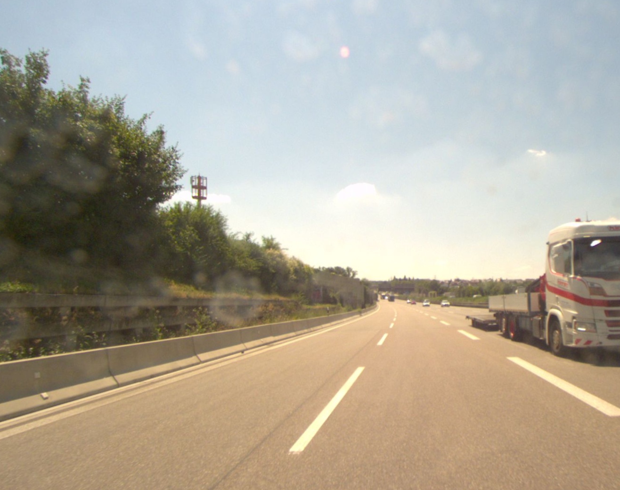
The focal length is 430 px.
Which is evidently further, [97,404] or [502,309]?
[502,309]

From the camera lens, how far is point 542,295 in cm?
1120

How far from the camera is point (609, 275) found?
10.9 metres

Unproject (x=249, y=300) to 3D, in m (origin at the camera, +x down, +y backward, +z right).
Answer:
(2.76, -21.35, -2.66)

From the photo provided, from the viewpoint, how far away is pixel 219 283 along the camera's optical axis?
22.0 metres

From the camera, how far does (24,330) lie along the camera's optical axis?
9.49m

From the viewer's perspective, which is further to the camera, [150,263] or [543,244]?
[150,263]

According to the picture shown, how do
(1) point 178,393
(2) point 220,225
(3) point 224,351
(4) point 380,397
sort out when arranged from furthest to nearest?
(2) point 220,225 → (3) point 224,351 → (1) point 178,393 → (4) point 380,397

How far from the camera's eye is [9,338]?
9.18 m

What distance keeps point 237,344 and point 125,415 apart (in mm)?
8426

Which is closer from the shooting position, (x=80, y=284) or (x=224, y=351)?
(x=80, y=284)

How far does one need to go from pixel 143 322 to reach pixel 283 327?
9.05m

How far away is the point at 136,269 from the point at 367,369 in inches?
383

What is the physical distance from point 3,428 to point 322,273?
40403 millimetres

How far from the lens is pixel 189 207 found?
70.9 feet

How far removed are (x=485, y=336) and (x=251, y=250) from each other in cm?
1421

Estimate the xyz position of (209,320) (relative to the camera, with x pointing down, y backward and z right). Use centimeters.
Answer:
(253, -1479, -311)

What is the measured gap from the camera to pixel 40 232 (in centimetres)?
1248

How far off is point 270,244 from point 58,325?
68.7ft

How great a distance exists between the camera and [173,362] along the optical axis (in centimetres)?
1172

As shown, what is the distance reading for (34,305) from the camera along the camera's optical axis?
997cm

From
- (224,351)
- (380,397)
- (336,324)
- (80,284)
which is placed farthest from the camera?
(336,324)

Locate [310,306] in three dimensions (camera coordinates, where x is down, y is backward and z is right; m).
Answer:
(5.06, -35.39, 0.35)
